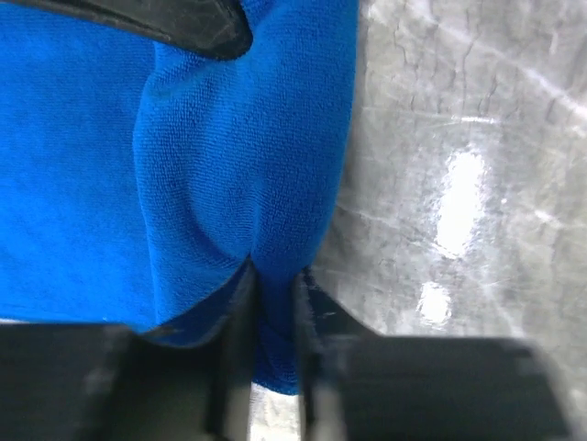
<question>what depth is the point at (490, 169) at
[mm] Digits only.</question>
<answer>131</answer>
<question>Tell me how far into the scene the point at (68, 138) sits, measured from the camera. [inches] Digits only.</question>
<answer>6.1</answer>
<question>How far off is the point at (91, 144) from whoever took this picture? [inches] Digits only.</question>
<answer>6.1</answer>
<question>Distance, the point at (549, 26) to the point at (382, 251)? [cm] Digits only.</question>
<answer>9.5</answer>
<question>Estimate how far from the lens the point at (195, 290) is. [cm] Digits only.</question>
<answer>14.9</answer>
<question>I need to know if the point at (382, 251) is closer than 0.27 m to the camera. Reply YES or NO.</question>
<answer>YES.</answer>
